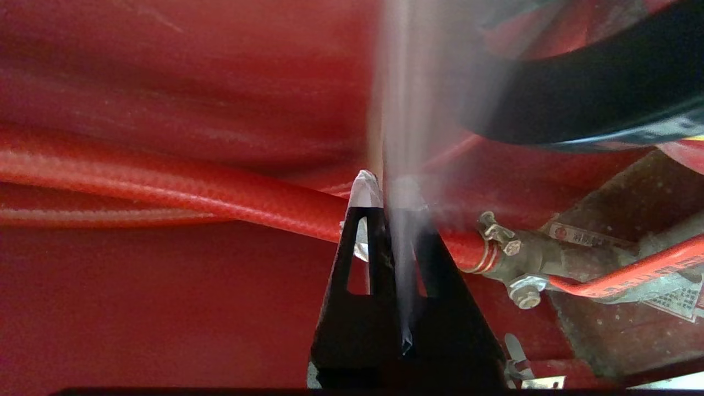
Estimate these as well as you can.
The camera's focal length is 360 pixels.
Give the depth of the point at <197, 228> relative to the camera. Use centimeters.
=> approx. 22.9 centimetres
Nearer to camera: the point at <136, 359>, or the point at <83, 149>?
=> the point at <83, 149>
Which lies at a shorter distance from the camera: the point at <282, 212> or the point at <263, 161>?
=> the point at <282, 212>
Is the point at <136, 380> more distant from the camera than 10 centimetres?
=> yes
